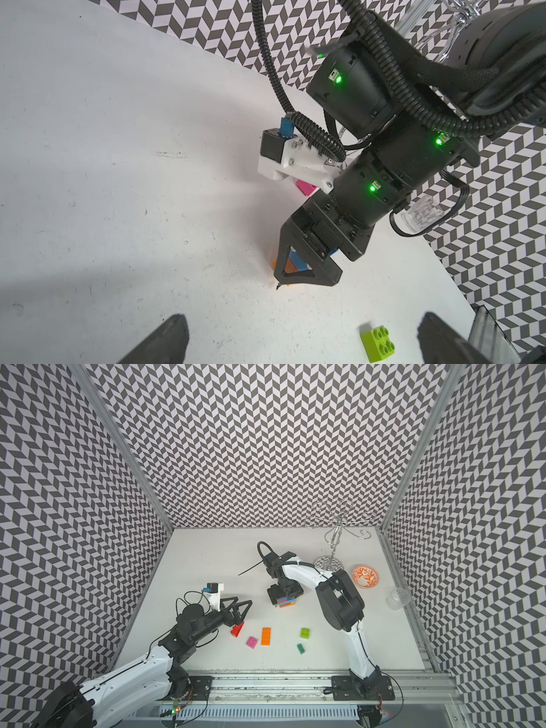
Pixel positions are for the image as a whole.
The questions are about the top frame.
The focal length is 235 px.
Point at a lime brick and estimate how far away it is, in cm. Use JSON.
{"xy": [377, 342], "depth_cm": 29.6}
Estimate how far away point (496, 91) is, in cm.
14.0
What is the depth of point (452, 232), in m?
0.668
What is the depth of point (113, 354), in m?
0.165
